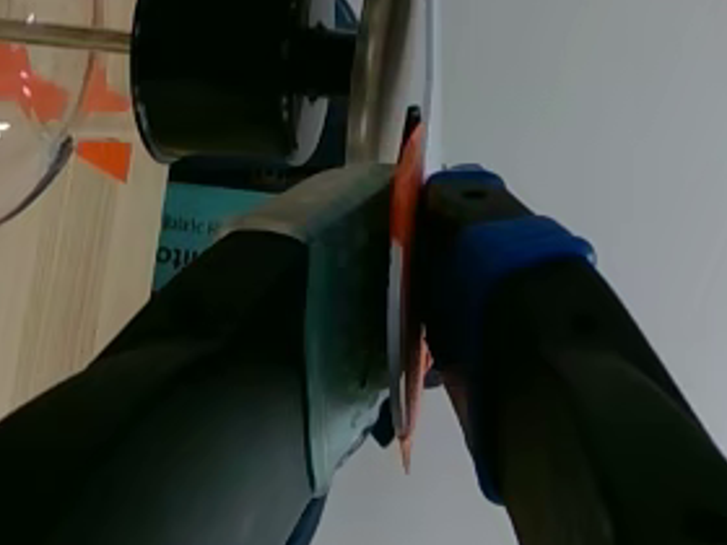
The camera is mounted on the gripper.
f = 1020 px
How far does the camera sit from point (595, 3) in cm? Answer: about 94.0 cm
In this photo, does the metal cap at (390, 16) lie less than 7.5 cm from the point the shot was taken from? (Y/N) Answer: N
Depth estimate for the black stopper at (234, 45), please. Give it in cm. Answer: about 16.3 cm
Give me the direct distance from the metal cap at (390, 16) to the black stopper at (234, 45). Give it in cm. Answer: about 2.5 cm
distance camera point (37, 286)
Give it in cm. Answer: about 44.4 cm
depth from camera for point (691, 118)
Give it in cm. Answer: about 99.9 cm
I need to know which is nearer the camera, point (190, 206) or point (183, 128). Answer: point (183, 128)
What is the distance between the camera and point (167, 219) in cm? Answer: about 63.8 cm
